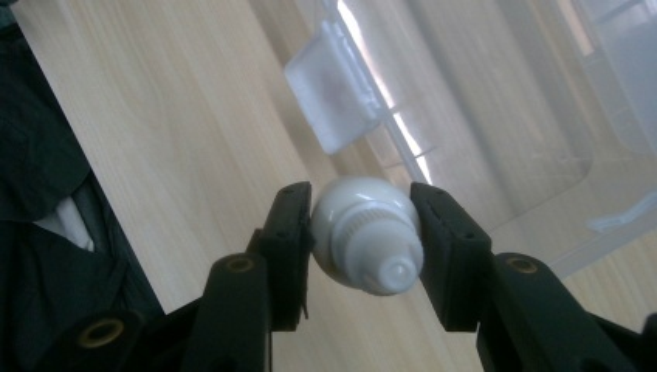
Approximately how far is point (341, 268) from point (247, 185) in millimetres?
215

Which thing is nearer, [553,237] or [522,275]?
[522,275]

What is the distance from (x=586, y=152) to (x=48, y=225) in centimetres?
52.9

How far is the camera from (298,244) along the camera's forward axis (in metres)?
0.076

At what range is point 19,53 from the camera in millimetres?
354

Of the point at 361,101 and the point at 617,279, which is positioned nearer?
the point at 361,101

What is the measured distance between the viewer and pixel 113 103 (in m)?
0.278

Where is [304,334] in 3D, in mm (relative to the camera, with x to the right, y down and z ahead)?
(-20, 126, 285)

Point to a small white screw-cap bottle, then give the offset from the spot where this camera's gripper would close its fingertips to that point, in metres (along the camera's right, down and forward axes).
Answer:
(369, 236), offset (0.001, 0.005, -0.036)

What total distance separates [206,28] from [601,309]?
0.425 metres

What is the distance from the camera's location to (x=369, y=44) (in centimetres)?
28.9

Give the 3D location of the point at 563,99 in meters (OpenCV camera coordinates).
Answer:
(0.210, -0.076, 0.298)

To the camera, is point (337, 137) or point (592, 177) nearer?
point (337, 137)

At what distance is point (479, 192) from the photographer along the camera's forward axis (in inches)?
11.57

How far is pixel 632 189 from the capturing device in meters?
0.302

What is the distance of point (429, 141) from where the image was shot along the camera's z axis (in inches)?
11.48

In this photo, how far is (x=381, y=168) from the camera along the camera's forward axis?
28.9 centimetres

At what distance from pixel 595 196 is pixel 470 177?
11.7 cm
